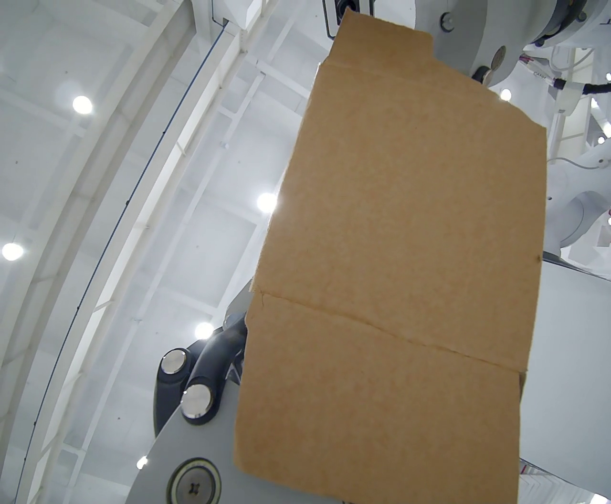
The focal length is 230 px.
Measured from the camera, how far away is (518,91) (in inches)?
124.84

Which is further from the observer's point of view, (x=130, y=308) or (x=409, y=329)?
(x=130, y=308)

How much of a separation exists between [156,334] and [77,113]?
10.637 ft

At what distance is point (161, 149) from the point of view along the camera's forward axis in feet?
8.882

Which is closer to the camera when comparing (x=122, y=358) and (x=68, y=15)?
(x=68, y=15)

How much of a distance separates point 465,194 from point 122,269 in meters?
3.896

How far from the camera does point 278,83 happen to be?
3.337 m

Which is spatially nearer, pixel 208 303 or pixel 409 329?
pixel 409 329

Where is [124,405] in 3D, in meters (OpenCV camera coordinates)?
(-2.835, 2.703, 3.654)

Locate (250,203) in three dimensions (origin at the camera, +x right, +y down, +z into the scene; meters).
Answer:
(-0.693, -0.623, 3.525)

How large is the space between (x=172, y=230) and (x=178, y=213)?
26.3 centimetres

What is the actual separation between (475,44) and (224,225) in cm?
363.4

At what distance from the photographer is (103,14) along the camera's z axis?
2.520 meters

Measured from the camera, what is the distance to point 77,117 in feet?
8.839

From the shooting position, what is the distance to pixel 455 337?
0.053 m

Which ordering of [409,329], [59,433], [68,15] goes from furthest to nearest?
[59,433] → [68,15] → [409,329]

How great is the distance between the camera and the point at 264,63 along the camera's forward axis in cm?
321.7

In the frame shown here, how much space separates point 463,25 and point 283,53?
13.717 ft

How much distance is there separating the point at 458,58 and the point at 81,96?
4153 millimetres

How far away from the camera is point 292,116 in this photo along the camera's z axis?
3452 millimetres

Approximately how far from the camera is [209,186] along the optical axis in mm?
3376

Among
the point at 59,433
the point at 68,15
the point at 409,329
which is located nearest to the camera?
the point at 409,329

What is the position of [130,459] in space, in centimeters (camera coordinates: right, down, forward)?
(-295.3, 388.5, 379.5)
